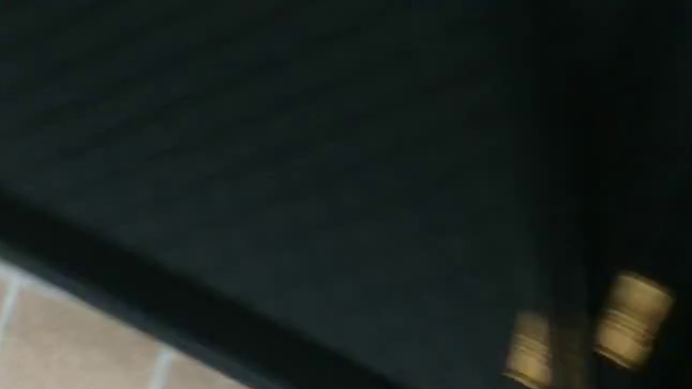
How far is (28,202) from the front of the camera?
265mm

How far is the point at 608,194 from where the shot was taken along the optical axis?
23.6 centimetres

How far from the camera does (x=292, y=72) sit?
24.8 centimetres

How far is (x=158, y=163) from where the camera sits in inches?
10.10

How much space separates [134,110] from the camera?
25.7 centimetres

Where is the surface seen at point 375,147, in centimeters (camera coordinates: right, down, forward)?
(0.7, -1.2, 24.5)

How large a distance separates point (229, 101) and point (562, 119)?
0.08 meters

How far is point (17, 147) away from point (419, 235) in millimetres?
114

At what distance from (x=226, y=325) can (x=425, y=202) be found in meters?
0.06

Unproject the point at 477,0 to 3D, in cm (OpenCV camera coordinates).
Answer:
(3.1, -4.6, 23.9)

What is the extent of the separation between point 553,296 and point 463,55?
6.2cm

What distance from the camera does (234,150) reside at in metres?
0.25

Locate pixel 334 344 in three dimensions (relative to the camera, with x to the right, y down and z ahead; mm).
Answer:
(-3, 39, 250)

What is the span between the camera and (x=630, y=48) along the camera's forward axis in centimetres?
23.3

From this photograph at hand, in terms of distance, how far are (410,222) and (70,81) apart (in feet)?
0.33

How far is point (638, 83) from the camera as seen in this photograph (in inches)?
9.18

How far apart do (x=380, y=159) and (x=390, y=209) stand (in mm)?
13

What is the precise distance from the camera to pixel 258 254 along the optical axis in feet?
0.83
